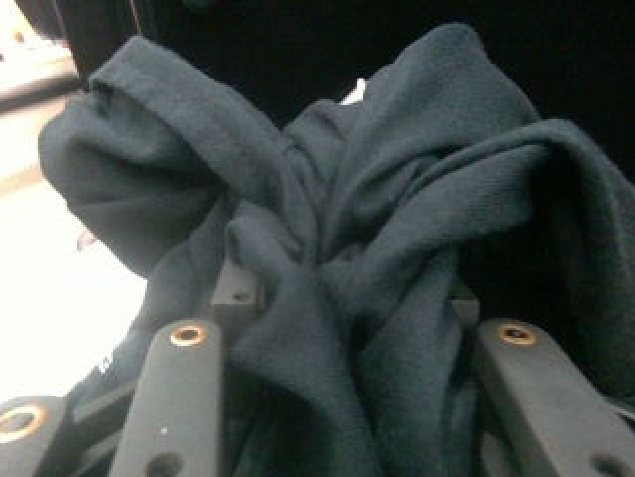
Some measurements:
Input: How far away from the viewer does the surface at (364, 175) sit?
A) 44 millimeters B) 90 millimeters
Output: B) 90 millimeters
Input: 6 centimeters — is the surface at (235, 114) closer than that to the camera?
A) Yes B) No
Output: B) No
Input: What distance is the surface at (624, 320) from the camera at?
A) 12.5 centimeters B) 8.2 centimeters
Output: B) 8.2 centimeters
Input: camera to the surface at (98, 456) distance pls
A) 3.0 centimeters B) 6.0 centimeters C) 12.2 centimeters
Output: B) 6.0 centimeters
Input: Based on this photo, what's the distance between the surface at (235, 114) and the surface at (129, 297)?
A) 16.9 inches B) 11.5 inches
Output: A) 16.9 inches
